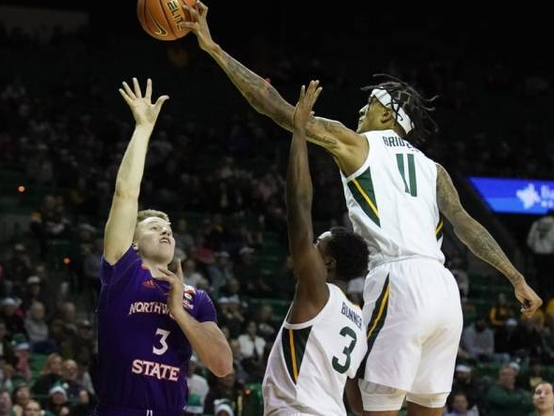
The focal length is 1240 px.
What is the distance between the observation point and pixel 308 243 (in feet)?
19.1

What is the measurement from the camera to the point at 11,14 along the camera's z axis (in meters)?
29.7

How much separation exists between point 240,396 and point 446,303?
7.93 metres

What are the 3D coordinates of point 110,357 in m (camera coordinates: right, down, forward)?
(-0.76, 0.69, 5.69)

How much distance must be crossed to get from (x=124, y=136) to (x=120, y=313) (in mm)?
18161

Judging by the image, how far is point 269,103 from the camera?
678cm

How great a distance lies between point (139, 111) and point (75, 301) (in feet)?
39.5

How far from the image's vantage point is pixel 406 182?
6752 mm

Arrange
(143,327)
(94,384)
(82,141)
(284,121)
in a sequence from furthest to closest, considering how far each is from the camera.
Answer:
(82,141) > (94,384) > (284,121) > (143,327)

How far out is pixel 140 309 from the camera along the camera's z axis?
5.75 m

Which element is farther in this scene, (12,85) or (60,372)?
(12,85)

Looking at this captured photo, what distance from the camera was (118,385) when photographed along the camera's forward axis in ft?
18.5

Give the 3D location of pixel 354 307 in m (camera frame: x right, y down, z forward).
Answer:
(0.39, 0.50, 6.21)

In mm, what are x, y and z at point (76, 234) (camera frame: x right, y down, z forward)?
(-2996, 398, 18447)

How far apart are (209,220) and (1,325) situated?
6007 millimetres

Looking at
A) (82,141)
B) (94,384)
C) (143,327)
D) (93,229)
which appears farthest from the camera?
(82,141)

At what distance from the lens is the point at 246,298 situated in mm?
18111

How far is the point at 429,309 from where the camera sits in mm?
6533

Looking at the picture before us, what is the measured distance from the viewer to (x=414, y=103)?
23.5 feet

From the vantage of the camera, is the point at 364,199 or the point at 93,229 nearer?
the point at 364,199

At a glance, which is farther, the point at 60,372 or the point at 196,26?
the point at 60,372

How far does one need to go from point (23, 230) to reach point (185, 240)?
297 cm

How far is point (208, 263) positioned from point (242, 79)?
11861 mm
